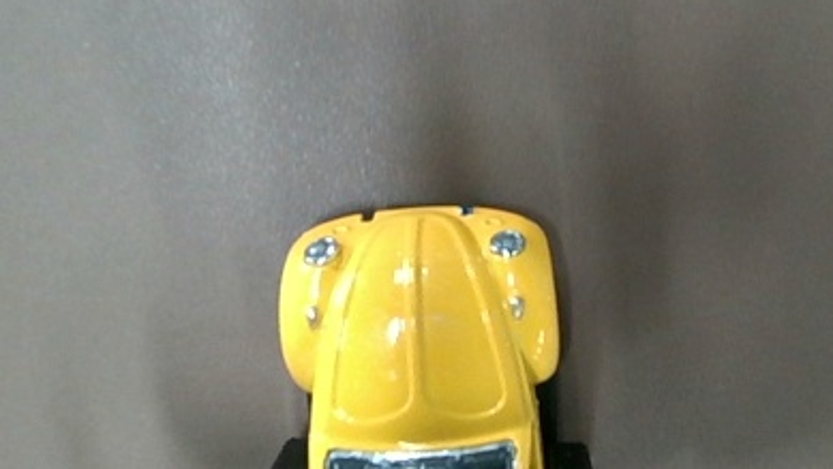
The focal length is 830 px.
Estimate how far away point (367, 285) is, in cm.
12.9
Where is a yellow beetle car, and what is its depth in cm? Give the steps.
Position in the image: (420, 335)
Edge pixels: (310, 442), (541, 440)
Span in the image = √((541 − 310)² + (442 − 440)²) = 231 px
Actual span ≈ 3.5 cm
Distance from the camera = focal length × actual span / span in the image = 830 × 3.5 / 231 = 12.6 cm
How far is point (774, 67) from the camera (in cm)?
14.9
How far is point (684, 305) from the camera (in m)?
0.15
